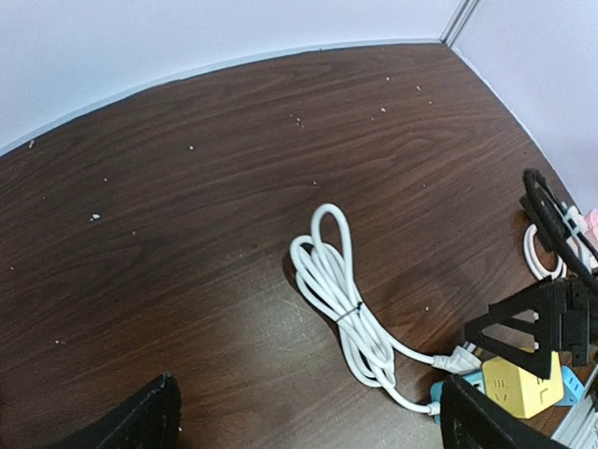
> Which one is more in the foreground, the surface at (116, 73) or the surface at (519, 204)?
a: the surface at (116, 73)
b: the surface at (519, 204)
a
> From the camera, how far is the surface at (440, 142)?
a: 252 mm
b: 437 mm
b
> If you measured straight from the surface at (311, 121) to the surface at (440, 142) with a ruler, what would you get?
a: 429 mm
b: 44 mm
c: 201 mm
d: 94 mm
c
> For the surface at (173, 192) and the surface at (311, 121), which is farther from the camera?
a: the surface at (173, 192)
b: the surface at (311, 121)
b
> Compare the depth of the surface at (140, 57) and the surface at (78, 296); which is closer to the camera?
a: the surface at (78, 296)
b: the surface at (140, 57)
a
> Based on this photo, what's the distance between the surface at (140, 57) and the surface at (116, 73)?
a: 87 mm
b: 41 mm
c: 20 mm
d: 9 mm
b
